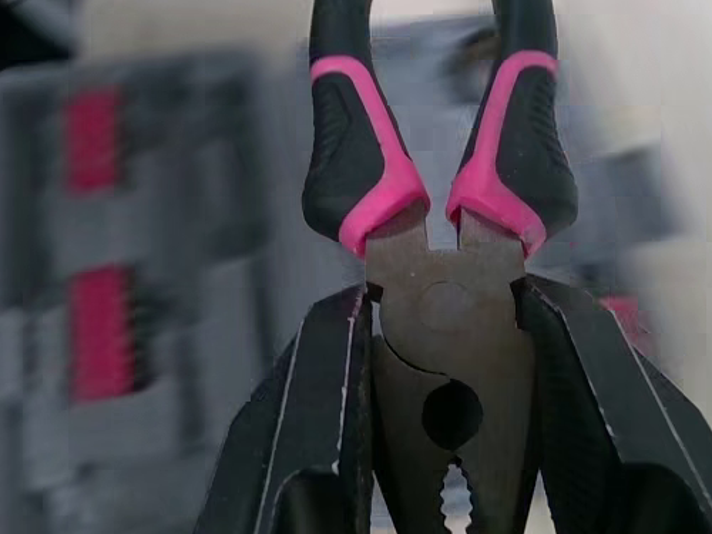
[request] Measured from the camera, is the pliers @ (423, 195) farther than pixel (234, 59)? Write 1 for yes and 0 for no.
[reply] 0
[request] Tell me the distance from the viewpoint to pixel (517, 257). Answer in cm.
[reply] 8.8 cm.
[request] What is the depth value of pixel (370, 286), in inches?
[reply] 3.5 in.
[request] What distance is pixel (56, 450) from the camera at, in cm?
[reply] 20.0 cm.
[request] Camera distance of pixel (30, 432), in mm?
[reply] 202 mm.
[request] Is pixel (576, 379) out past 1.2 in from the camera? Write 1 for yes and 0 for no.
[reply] 1
